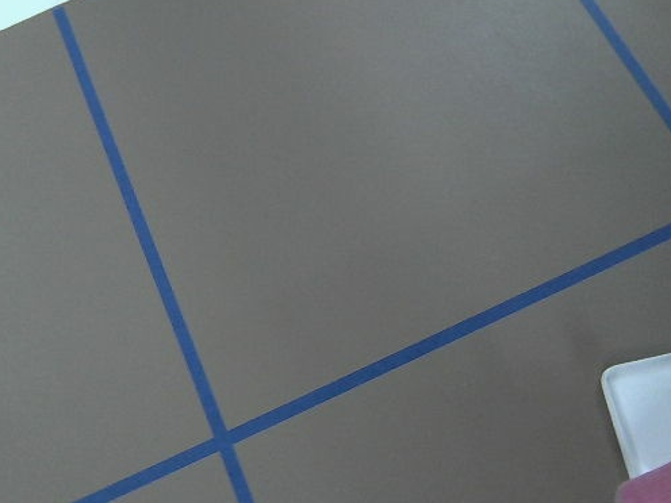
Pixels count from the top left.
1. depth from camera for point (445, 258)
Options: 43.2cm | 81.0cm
43.2cm
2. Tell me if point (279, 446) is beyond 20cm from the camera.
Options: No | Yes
Yes
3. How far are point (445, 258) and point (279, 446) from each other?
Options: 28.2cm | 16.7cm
16.7cm
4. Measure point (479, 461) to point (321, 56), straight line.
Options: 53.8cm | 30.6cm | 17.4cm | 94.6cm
30.6cm
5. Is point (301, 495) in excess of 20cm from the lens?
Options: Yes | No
Yes
